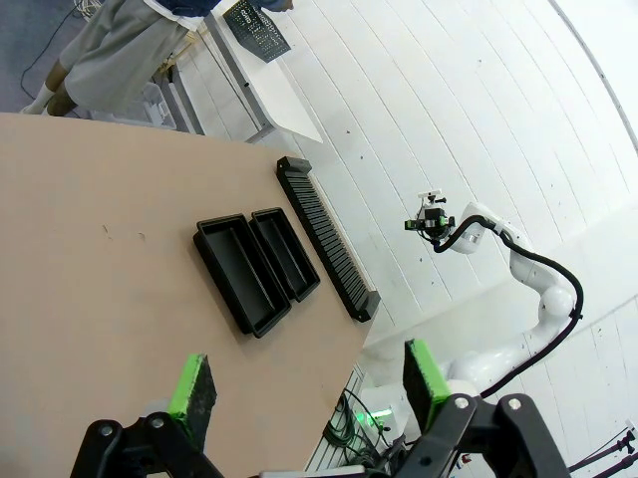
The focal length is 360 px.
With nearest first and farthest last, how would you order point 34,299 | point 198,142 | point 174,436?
point 174,436 → point 34,299 → point 198,142

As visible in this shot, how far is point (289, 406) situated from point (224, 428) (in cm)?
15.3

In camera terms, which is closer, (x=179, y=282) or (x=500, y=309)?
(x=179, y=282)

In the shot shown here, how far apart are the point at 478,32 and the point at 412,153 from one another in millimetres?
833

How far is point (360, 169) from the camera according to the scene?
201.2cm

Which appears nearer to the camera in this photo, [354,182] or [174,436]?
[174,436]

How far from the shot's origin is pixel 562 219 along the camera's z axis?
1.655 metres

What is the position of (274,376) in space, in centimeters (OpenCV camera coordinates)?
(-6.7, 20.6, 53.1)

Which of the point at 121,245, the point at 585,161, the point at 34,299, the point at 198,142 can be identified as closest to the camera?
the point at 34,299

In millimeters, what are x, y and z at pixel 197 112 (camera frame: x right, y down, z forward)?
(-848, -932, 2342)

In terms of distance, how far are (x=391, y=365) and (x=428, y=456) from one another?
217.9 centimetres

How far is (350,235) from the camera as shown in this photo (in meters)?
2.093

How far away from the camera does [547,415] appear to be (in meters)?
1.777

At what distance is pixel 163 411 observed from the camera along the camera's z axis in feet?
0.312

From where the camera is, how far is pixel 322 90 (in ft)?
6.583

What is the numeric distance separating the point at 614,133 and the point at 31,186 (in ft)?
7.757

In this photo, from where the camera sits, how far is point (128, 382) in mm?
312

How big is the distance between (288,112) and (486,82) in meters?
1.153

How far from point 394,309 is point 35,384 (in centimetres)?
198.8

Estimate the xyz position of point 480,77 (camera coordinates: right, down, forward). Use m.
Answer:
(0.893, -0.914, 1.696)

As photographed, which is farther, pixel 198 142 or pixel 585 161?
pixel 585 161

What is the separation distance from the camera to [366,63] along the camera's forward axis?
74.63 inches

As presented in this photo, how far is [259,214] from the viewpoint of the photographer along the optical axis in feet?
2.227
